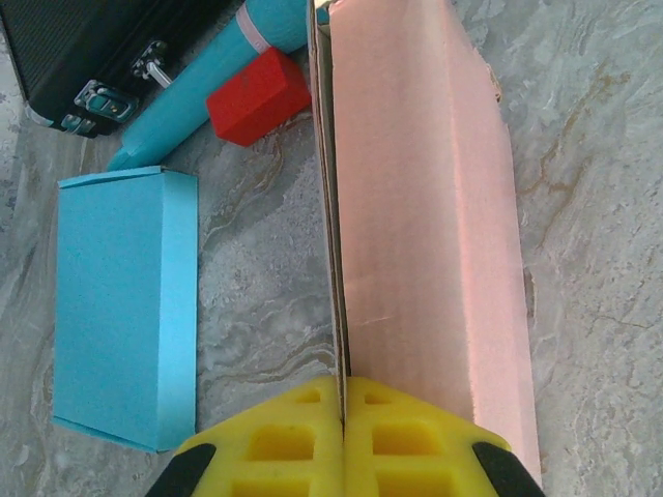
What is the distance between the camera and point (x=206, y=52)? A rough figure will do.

about 26 centimeters

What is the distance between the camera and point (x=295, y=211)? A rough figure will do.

about 26 centimeters

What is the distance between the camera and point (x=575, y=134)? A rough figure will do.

about 19 centimeters

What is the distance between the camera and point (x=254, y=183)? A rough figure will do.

about 28 centimeters

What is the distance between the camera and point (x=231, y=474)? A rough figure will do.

about 6 centimeters

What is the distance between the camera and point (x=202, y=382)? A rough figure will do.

about 30 centimeters

